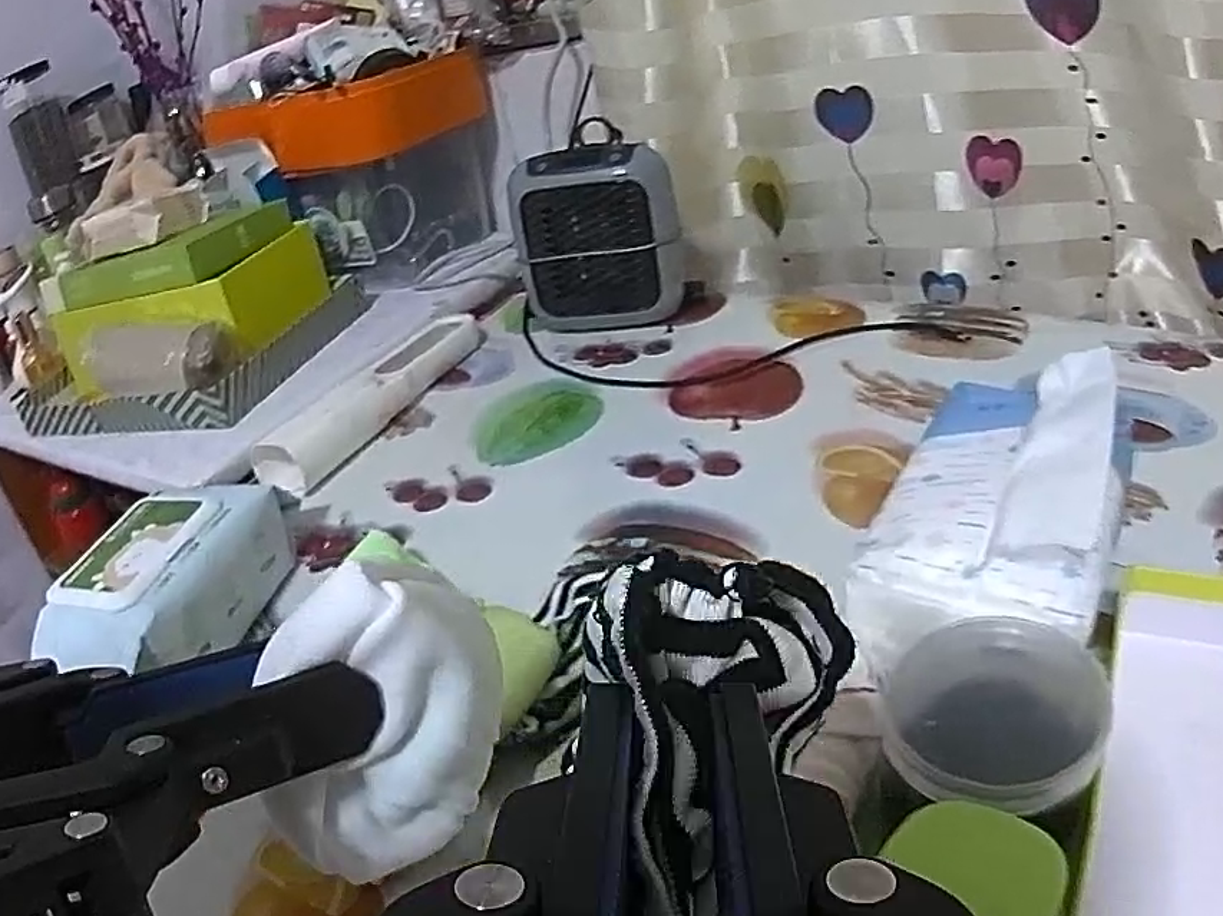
Does the small grey heater at pixel (597, 224) fit in 7 inches of space side to side? Yes or no? -> Yes.
depth of the small grey heater at pixel (597, 224)
Tell me briefly. -> 23.4 inches from the camera.
